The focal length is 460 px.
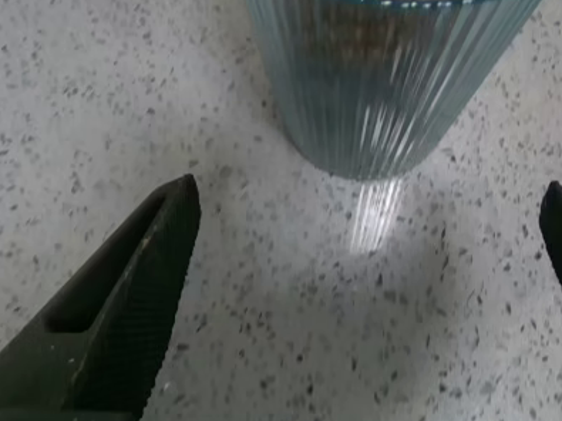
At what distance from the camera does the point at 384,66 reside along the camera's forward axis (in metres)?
0.10

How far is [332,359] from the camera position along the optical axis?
16.2 cm

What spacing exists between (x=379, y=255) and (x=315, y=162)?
0.04m

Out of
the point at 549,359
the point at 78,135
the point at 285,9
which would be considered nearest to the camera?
the point at 285,9

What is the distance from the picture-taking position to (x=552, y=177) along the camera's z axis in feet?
0.57

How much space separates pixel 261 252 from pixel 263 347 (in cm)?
3.5

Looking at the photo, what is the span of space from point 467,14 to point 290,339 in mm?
122

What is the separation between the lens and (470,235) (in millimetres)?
170

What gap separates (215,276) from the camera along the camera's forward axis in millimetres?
175

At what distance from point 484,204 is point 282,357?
97 millimetres

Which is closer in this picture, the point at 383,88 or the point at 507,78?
the point at 383,88

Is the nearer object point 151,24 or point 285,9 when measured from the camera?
point 285,9

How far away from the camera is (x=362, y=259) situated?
17.1cm

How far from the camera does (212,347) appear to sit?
16.7 cm

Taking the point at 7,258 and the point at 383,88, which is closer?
the point at 383,88

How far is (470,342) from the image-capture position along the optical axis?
0.16m

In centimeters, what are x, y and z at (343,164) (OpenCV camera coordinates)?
(2.3, -1.7, 16.5)

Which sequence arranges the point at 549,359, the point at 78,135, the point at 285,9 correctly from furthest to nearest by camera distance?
the point at 78,135, the point at 549,359, the point at 285,9

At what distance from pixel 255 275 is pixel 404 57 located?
104 millimetres

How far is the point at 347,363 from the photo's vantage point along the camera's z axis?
0.16 meters

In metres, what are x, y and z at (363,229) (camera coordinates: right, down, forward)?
(0.032, 0.007, 0.175)

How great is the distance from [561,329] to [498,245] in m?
0.04

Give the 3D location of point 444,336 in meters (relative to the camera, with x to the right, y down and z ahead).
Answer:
(0.059, 0.045, 0.160)
